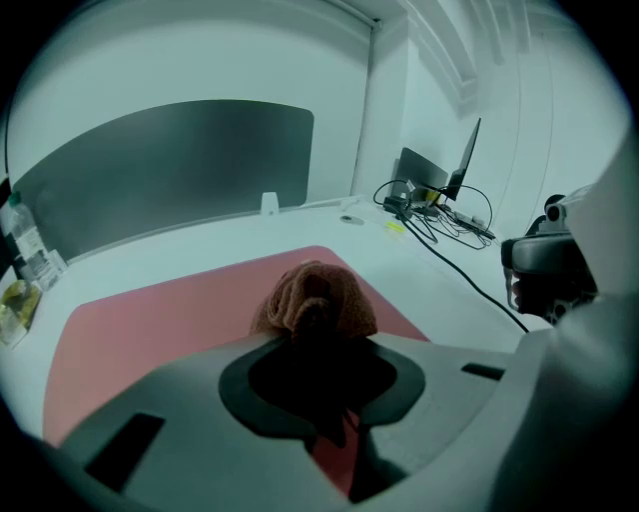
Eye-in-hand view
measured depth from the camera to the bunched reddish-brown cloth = 9 cm
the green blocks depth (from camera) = not in frame
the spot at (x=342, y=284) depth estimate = 9 cm
